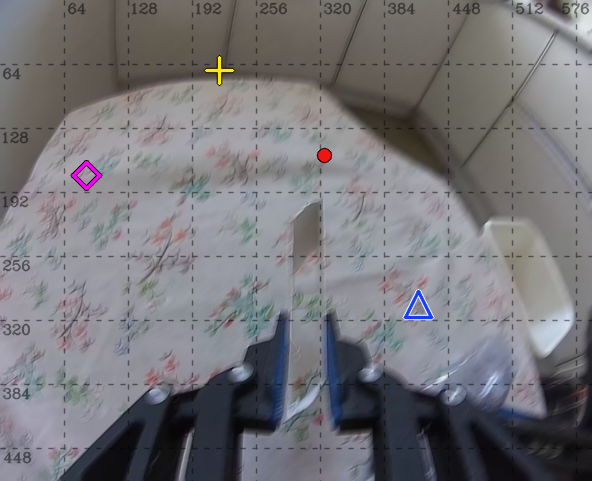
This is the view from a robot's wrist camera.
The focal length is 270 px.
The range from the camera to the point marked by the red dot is 12 inches.
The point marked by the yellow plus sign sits 30 inches from the camera.
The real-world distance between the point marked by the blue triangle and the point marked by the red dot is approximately 8 inches.
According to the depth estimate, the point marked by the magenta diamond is 8 inches from the camera.
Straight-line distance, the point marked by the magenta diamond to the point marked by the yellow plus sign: 30 inches.
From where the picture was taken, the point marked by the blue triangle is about 9 inches away.
